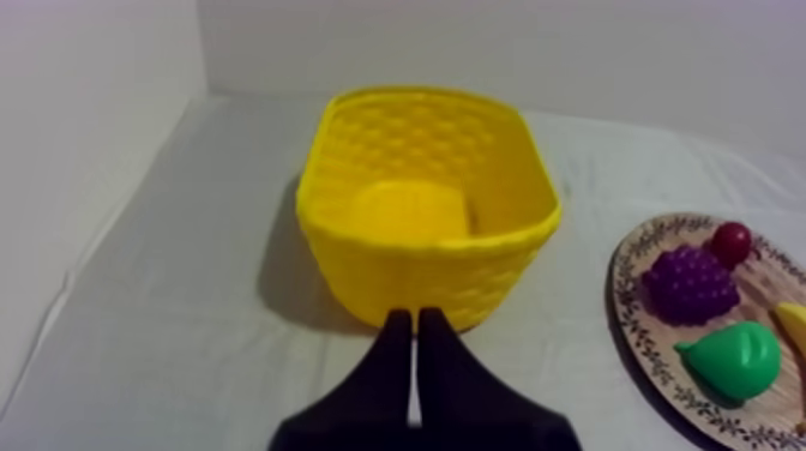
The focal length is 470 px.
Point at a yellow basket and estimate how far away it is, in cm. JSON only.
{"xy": [429, 203], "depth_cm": 50.4}
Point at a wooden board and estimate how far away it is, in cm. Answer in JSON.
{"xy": [751, 426], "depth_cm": 28.8}
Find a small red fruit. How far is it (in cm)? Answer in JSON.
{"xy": [732, 241], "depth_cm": 42.2}
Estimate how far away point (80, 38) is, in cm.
35.7
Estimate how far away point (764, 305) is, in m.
0.399
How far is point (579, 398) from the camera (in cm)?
33.1
